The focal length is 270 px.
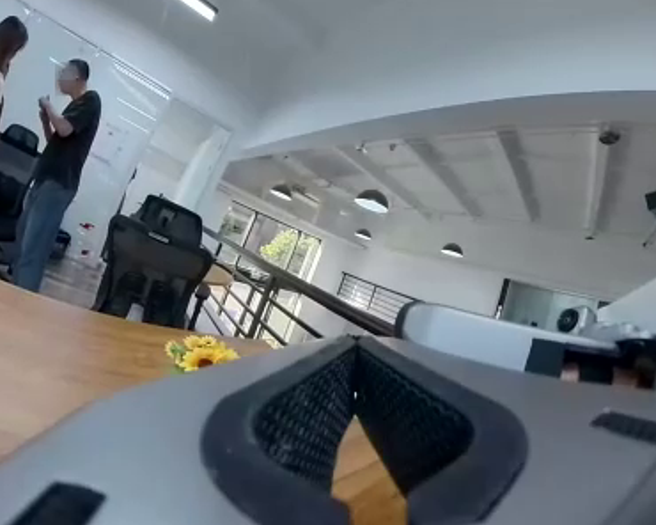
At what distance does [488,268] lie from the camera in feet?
19.32

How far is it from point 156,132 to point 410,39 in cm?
335.1

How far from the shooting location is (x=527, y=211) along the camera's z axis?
15.513ft

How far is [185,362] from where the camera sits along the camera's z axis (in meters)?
0.50

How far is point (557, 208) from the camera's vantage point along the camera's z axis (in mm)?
4273

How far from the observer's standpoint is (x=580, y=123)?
829mm

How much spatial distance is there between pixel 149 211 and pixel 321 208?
570.6cm

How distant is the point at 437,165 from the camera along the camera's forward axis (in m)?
4.43

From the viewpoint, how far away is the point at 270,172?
6.30m

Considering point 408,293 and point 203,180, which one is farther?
point 408,293

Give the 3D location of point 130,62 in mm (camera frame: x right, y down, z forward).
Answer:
(-2459, -2230, 2261)

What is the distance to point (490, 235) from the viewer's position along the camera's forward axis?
593.7cm

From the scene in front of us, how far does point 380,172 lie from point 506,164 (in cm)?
249.9

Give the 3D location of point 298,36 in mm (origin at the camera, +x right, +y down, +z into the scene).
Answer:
(-397, -2563, 2390)

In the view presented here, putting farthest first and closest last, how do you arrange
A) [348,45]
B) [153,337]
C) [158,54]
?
[158,54]
[348,45]
[153,337]

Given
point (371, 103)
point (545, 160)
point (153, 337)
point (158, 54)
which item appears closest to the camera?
point (153, 337)

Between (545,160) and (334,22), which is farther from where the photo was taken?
(545,160)

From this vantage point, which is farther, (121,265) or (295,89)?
(295,89)

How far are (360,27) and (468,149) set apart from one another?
8.698 feet

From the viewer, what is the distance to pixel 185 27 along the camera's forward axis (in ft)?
7.86

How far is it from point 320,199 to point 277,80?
3457 millimetres

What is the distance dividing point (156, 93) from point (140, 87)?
21.2 cm

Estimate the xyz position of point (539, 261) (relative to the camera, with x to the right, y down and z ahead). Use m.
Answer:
(4.848, 0.169, 5.142)
